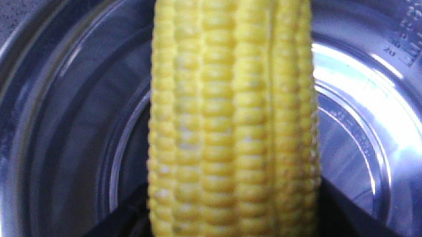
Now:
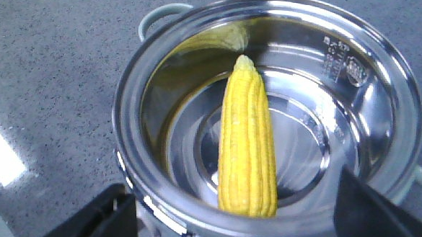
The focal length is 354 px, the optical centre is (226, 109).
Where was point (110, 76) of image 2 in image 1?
hidden
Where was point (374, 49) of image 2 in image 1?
out of view
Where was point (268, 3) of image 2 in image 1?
out of view
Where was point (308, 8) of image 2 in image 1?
out of view
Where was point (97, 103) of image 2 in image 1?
hidden
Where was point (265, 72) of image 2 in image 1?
hidden
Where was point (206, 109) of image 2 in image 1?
hidden
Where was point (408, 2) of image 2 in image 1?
out of view
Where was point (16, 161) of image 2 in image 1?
out of view
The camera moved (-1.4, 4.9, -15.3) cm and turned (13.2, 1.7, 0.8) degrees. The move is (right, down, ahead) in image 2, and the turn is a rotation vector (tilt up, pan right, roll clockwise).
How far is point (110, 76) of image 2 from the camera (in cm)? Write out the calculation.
In image 1: hidden, so can't triangulate
Estimated depth: about 47.6 cm
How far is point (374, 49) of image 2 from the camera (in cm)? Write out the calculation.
In image 1: out of view, so can't triangulate
Estimated depth: about 30.3 cm
